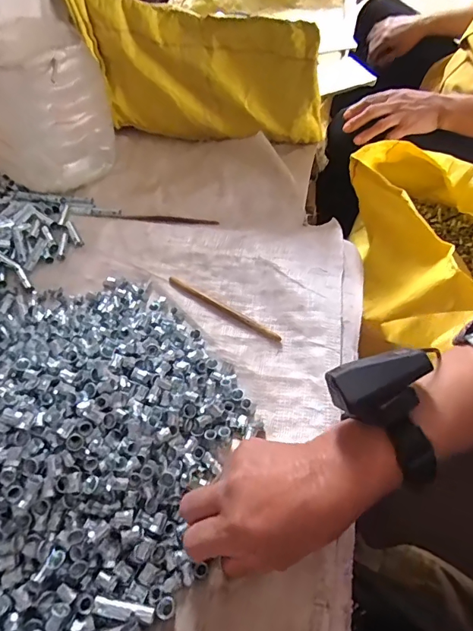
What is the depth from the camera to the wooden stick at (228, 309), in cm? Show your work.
Edge pixels: (169, 278), (281, 341)
Physical size across the view ≈ 13.8 cm
Apparent size = √((281 − 169)² + (341 − 278)²) = 129 px
Focal length ≈ 440 px
Depth = focal length × physical size / apparent size = 440 × 13.8 / 129 = 47.1 cm
